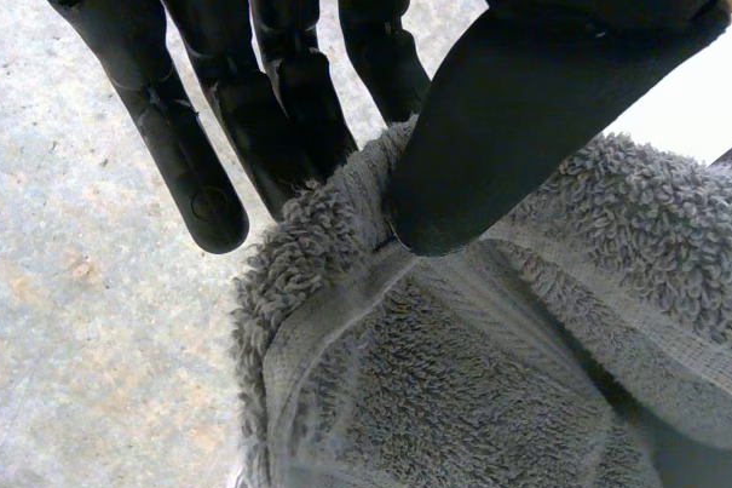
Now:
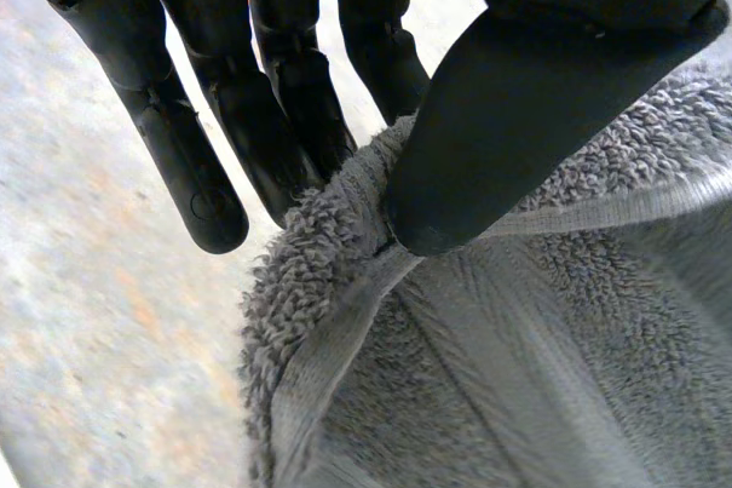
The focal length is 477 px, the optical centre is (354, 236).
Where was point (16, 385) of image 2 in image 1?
out of view
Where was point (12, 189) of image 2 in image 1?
out of view
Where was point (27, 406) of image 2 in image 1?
out of view
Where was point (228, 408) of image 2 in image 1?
[28, 305]
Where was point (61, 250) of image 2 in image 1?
out of view
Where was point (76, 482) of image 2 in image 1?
out of view
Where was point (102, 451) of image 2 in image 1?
out of view
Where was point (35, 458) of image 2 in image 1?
out of view
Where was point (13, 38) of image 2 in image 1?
out of view
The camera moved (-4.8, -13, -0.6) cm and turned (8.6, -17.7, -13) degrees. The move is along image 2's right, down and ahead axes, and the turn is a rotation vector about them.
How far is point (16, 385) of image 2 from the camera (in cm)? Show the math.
Same point in image 1: out of view, so can't triangulate
Estimated depth ≈ 59.2 cm
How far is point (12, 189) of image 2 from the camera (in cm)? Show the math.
Same point in image 1: out of view, so can't triangulate
Estimated depth ≈ 62.3 cm
